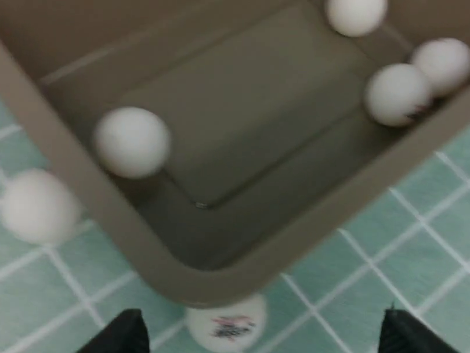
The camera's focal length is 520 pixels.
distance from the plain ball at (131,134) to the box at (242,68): 4.4 inches
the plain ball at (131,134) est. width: 1.8 inches
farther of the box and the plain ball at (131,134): The box
